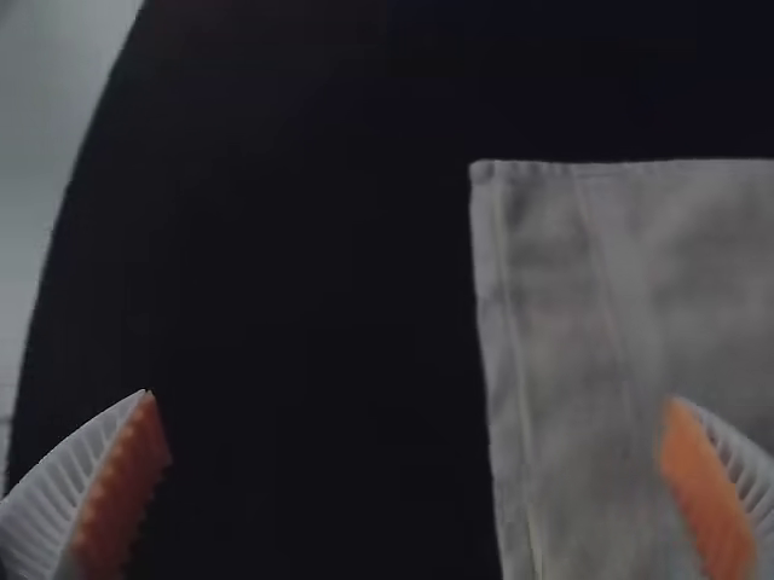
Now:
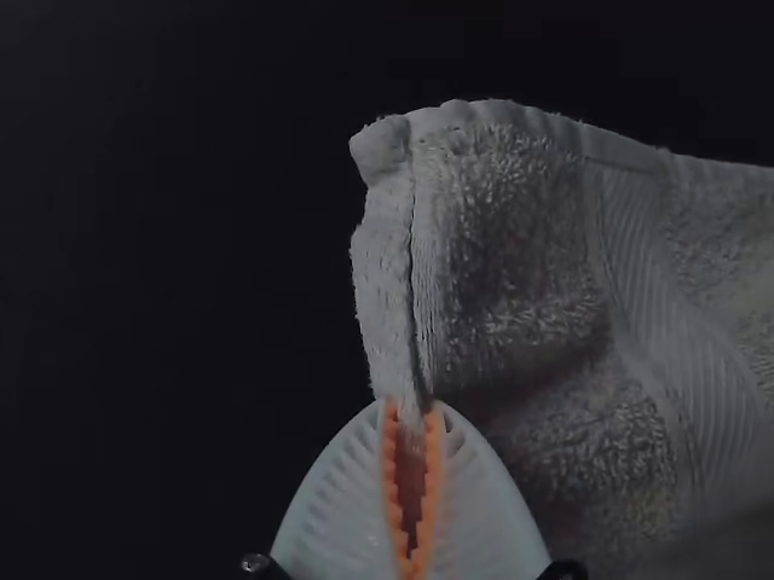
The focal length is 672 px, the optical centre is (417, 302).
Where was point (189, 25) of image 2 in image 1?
[402, 127]
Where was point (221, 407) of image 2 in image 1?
[411, 416]
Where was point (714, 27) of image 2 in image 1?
out of view
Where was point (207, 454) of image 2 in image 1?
[395, 447]
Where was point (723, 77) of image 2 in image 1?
out of view
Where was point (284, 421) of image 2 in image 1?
[456, 431]
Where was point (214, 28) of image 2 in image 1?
[423, 134]
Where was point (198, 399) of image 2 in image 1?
[395, 408]
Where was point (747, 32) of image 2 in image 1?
out of view
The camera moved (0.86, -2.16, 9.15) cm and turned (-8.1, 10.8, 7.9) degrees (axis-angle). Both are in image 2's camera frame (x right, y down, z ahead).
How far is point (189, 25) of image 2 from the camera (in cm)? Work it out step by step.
Match in image 1: (402, 127)
Lens distortion: too large to triangulate
Depth by eye ≈ 27.3 cm
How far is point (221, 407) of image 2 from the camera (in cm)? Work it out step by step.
Match in image 1: (411, 416)
Lens distortion: too large to triangulate
Depth by eye ≈ 20.7 cm
